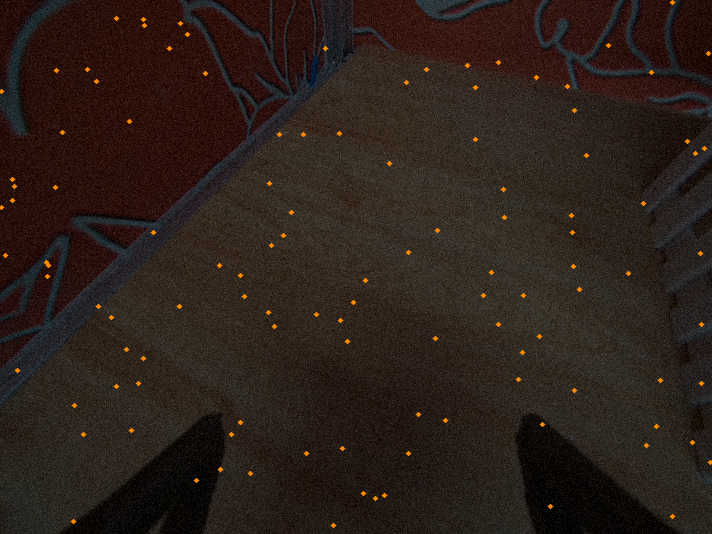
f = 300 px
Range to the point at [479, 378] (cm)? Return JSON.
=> {"answer_cm": 17.5}
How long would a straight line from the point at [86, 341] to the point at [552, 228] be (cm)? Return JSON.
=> {"answer_cm": 33.8}
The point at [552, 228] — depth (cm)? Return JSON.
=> {"answer_cm": 23.7}
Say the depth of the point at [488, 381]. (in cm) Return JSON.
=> {"answer_cm": 17.3}
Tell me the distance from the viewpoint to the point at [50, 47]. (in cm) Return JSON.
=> {"answer_cm": 18.7}
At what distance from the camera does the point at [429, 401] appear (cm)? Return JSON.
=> {"answer_cm": 16.8}
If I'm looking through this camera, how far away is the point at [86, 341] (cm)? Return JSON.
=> {"answer_cm": 19.3}
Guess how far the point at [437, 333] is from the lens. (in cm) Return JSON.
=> {"answer_cm": 19.0}
